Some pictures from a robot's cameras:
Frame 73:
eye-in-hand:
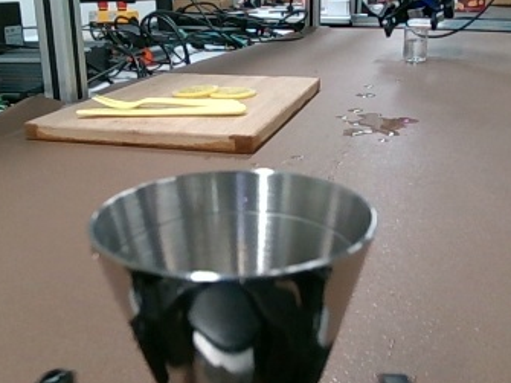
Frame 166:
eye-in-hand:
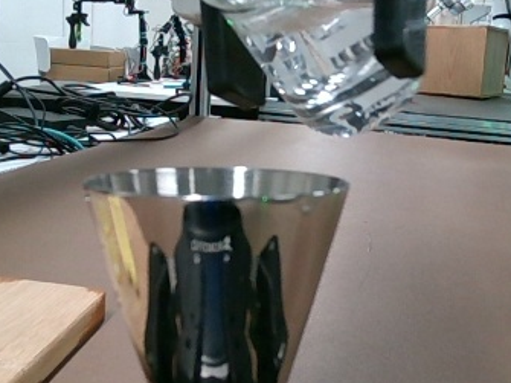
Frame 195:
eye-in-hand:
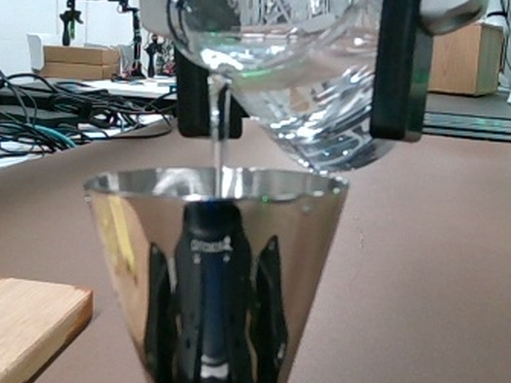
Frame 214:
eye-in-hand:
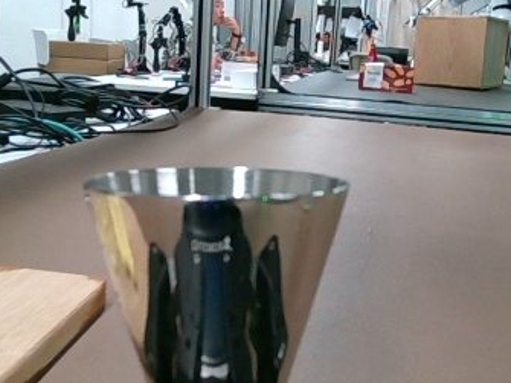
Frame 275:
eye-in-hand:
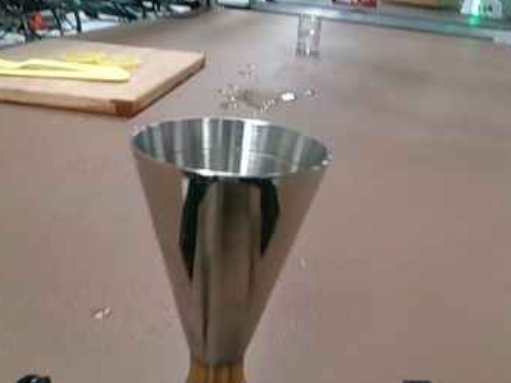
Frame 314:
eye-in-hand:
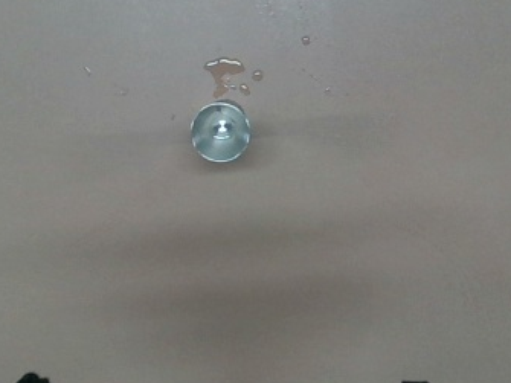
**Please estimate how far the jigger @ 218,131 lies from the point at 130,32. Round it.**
around 0.13 metres

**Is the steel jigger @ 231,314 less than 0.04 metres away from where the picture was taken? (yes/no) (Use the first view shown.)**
no

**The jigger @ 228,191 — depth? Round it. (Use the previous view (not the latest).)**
around 0.13 metres

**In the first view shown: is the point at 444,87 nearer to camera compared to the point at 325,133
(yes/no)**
no

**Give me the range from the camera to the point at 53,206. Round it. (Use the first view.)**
around 0.42 metres

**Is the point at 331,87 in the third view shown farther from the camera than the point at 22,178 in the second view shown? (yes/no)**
no

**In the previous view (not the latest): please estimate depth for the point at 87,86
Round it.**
around 0.61 metres

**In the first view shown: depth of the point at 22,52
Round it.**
around 0.84 metres

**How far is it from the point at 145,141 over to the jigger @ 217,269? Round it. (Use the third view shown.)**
around 0.93 metres

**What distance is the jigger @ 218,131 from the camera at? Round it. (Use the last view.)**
around 0.59 metres

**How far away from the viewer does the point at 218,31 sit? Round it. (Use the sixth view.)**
around 0.57 metres

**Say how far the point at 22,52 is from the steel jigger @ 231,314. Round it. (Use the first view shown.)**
around 0.85 metres

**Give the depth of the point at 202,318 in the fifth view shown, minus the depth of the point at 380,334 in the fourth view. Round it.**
-0.20 metres

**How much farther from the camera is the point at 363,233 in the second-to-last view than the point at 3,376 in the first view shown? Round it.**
0.13 metres

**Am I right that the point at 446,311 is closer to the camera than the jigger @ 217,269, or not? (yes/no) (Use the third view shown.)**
no

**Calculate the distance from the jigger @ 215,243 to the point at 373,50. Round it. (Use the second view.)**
around 0.11 metres

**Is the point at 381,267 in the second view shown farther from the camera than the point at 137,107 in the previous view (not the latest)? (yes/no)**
no

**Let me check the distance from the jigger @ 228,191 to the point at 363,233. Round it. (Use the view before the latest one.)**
around 0.26 metres

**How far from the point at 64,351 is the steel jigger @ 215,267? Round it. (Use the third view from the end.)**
around 0.24 metres

